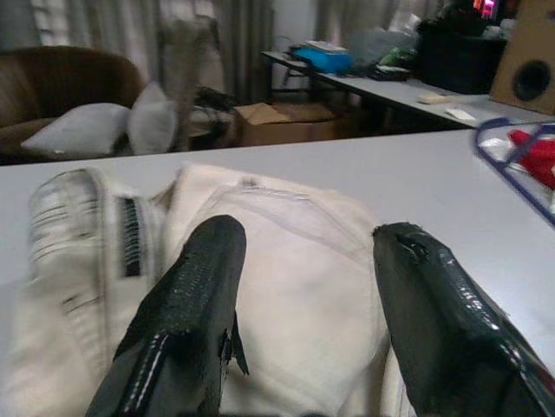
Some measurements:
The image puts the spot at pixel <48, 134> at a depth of 1.113 m.
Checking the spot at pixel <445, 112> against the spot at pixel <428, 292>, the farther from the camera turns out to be the spot at pixel <445, 112>.
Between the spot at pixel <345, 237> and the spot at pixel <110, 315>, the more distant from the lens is the spot at pixel <345, 237>.
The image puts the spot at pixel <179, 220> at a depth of 0.223 m.
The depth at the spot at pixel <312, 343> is 0.178 m.
